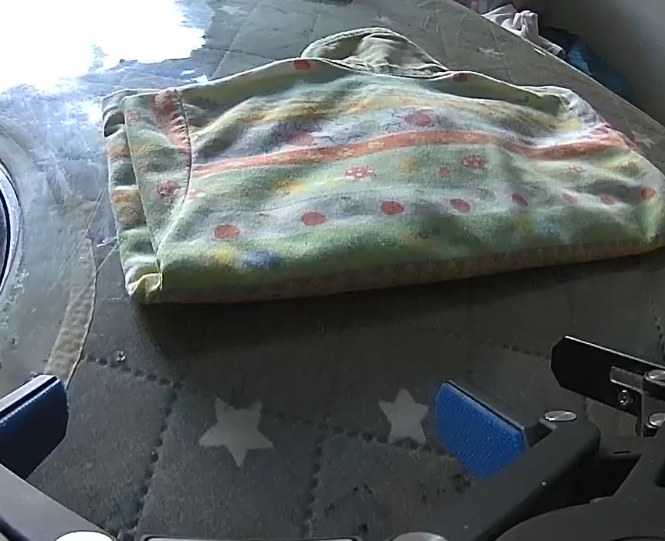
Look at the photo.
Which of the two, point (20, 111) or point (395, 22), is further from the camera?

That would be point (395, 22).

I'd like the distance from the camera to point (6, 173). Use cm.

It's roughly 25.8 centimeters from the lens.

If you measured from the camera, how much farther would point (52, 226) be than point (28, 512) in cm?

Point (52, 226) is farther by 17.1 centimeters.

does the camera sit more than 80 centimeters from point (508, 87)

No.

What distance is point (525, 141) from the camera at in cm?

It's roughly 32.4 centimeters from the lens.

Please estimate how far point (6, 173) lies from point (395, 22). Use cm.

Approximately 36.7 centimeters.

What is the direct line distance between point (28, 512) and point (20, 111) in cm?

I get 30.2 centimeters.

